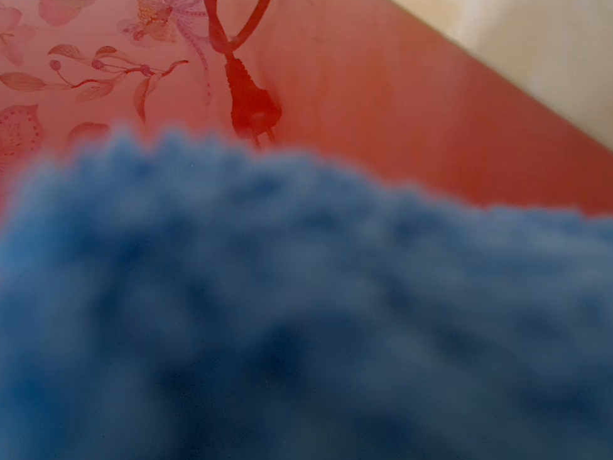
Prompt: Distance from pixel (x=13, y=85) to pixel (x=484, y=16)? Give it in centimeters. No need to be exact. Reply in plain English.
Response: In the real scene, pixel (x=484, y=16) and pixel (x=13, y=85) are separated by 14 cm, point to point.

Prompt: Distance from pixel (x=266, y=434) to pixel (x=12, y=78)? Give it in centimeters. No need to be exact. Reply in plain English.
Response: In the real scene, pixel (x=12, y=78) and pixel (x=266, y=434) are separated by 9 cm, point to point.

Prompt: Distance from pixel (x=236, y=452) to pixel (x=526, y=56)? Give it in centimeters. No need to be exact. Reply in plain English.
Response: In the real scene, pixel (x=526, y=56) and pixel (x=236, y=452) are separated by 12 cm, point to point.

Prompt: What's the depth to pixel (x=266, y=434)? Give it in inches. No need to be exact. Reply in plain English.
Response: The camera sees pixel (x=266, y=434) at a depth of 2 in.

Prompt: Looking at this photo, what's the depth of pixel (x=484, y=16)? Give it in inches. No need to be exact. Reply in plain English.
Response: The estimated depth of pixel (x=484, y=16) from the camera is 5 in.

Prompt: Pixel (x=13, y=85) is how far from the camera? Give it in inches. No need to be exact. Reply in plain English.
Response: Pixel (x=13, y=85) is at a depth of 4 in.

